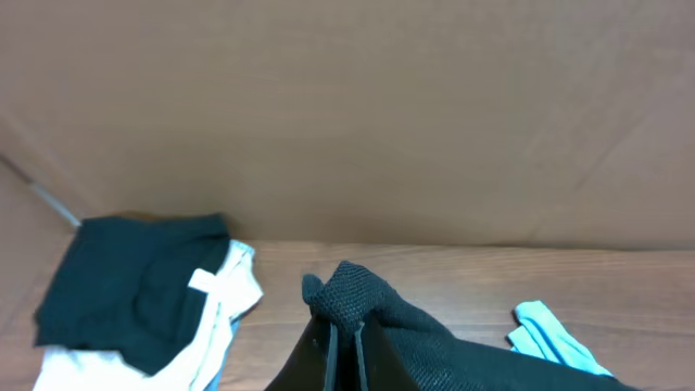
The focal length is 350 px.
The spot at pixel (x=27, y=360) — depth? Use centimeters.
around 54.3 centimeters
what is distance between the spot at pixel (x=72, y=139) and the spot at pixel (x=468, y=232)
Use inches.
around 25.9 inches
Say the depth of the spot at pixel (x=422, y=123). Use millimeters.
around 450 millimeters
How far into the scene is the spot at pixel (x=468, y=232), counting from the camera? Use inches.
around 26.8 inches
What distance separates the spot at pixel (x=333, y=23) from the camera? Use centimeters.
around 34.4 centimeters
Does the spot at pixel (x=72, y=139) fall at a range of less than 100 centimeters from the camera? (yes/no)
yes
